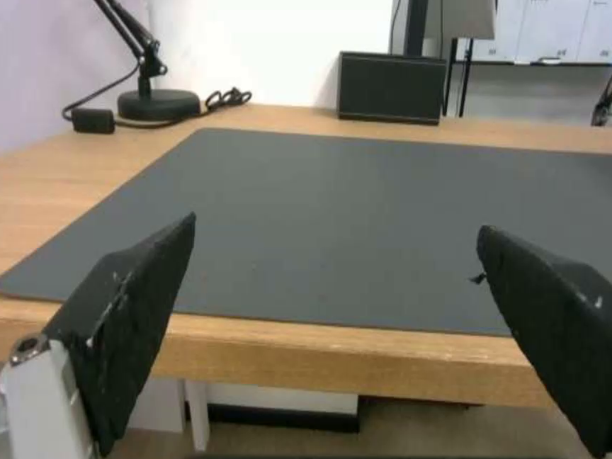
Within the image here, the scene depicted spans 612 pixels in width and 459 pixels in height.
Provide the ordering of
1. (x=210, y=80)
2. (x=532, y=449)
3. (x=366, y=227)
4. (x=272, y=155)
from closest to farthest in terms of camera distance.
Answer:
(x=366, y=227)
(x=272, y=155)
(x=210, y=80)
(x=532, y=449)

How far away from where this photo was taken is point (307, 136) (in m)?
0.554

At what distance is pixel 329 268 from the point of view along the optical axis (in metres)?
0.251

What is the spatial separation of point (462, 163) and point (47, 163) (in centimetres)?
52.2

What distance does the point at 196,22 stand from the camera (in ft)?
2.637

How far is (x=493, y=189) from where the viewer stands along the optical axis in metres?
0.396

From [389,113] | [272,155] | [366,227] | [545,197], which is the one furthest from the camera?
[389,113]

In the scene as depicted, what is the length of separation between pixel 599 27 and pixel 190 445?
344.5cm

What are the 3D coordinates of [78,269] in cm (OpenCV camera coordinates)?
(-15.1, 2.0, 22.8)

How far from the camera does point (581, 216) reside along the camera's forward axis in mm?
339

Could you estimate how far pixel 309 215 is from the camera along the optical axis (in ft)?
1.058

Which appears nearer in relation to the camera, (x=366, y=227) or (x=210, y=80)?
(x=366, y=227)

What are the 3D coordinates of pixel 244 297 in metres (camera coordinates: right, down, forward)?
(-0.040, 0.033, 0.222)

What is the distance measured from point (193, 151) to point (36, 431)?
42.8 cm

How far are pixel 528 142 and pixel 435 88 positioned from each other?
182mm

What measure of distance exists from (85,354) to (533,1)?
328.9cm

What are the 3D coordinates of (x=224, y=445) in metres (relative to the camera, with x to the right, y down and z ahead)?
(-0.255, 0.507, 1.068)

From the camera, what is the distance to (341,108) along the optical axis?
69.6 centimetres

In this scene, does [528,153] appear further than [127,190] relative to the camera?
Yes

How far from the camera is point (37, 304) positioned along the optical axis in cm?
20.4

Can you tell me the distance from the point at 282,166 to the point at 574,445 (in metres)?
1.248

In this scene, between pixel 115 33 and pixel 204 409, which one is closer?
pixel 115 33

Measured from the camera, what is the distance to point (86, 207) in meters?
0.310
